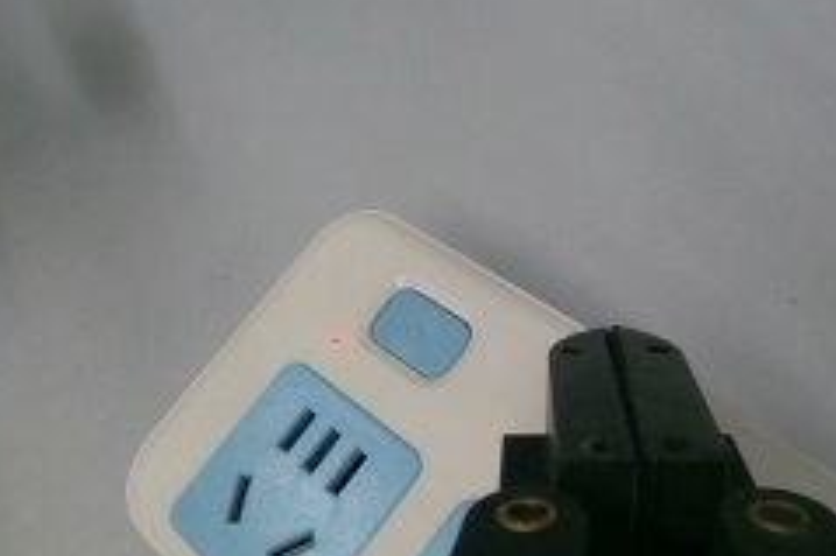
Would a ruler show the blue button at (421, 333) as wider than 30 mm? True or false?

false

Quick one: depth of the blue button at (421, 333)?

128 mm

